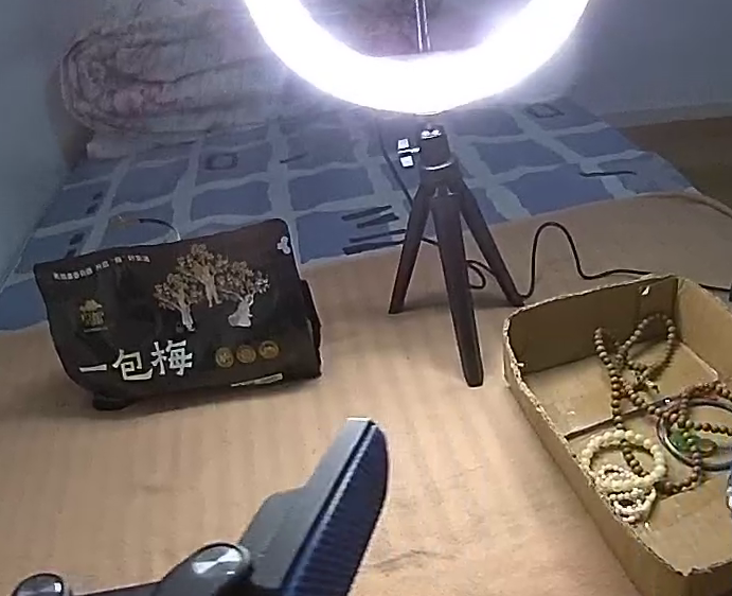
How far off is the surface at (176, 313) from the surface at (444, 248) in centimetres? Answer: 23.0 centimeters
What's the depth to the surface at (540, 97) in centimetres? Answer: 122.5 centimeters
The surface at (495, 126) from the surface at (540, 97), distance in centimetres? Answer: 20.4 centimeters
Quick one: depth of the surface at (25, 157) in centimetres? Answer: 101.9 centimeters
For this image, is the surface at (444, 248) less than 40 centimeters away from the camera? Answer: nope
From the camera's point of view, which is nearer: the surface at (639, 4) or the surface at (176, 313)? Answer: the surface at (176, 313)
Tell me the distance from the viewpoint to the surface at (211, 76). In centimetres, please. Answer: 116.9 centimeters
